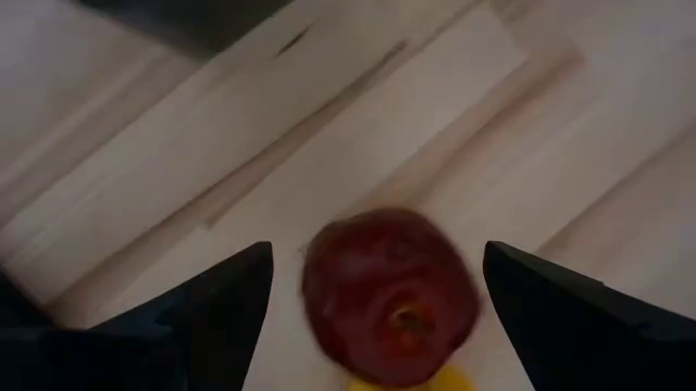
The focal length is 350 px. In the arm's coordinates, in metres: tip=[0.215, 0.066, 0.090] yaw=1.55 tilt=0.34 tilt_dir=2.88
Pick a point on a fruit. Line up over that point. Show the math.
Fruit: pixel (389, 297)
Spot straight below the gripper: (374, 249)
Error right in the picture: about 0.005 m
Error up in the picture: about -0.017 m
Picture right, in the arm's axes = (cos(yaw), sin(yaw)) = (cos(1.55), sin(1.55)) = (0.021, 1.000)
Picture up, in the arm's axes = (-sin(yaw), cos(yaw)) = (-1.000, 0.021)
Move = error right * picture right + error up * picture up = 0.005 * (0.021, 1.000) + (-0.017) * (-1.000, 0.021) = (0.017, 0.005) m
Goal = tip + move = (0.215, 0.066) + (0.017, 0.005) = (0.232, 0.071) m
Distance to move = sqrt(0.017^2 + 0.005^2) = 0.018 m
Lined up before moving (within 0.02 m)? 0.018 < 0.02, so yes
